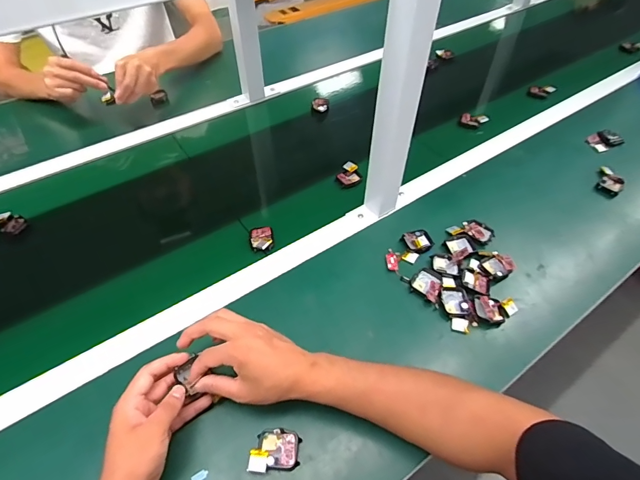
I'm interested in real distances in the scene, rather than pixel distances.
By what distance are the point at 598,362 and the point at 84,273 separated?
1.63m

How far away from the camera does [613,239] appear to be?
0.60 metres

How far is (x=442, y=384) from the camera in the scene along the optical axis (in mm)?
401

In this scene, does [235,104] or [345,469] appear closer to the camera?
[345,469]

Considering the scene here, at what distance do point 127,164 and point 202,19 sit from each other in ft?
1.27

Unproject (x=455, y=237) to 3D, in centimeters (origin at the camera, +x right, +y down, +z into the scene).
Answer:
(21.2, -0.4, 59.9)

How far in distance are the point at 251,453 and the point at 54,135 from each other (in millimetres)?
810

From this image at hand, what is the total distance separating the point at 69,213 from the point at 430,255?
107.2 centimetres

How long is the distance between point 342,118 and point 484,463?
25.93 inches

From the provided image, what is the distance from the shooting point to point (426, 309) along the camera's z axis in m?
0.53

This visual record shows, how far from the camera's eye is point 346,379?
40.6 cm

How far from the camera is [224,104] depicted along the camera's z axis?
857mm

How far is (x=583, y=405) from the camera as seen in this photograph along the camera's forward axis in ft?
4.04

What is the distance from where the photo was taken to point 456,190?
693 millimetres

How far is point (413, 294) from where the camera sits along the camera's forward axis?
1.776ft

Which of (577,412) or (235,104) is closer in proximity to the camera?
(235,104)

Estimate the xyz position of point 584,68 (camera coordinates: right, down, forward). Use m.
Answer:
(0.707, -0.460, 1.030)

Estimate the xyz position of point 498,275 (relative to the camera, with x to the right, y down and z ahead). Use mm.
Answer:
(252, 50, 543)

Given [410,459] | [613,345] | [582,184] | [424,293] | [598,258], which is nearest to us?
[410,459]

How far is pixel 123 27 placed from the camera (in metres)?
0.93

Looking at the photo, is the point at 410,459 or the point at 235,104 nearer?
the point at 410,459

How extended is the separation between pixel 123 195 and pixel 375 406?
102.7 cm

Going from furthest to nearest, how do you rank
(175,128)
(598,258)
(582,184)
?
1. (175,128)
2. (582,184)
3. (598,258)
